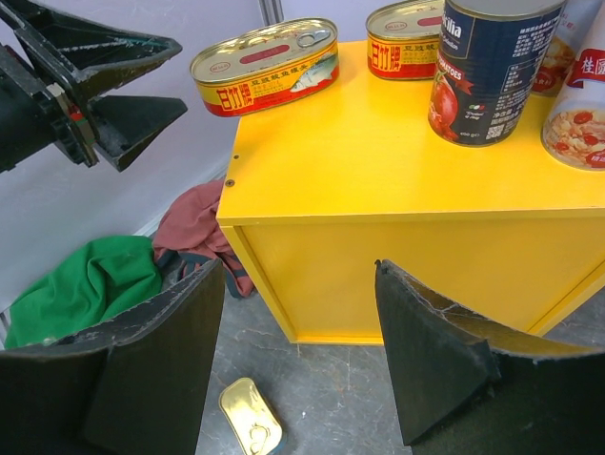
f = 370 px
From where the picture was taken, the spot at pixel (396, 68) is about thirty-five centimetres away.
Checking the spot at pixel (63, 314) against the spot at pixel (576, 155), the farther from the camera turns out to be the spot at pixel (63, 314).
The actual distance between the spot at pixel (527, 28) and the spot at pixel (312, 117) is close to eighteen centimetres.
The distance from the camera to the spot at pixel (166, 194) is eighty-four centimetres.
Seen from the camera, the spot at pixel (527, 28) lies at a depth of twenty-two centimetres.
The spot at pixel (330, 393) has a depth from the camera of fifty-four centimetres.
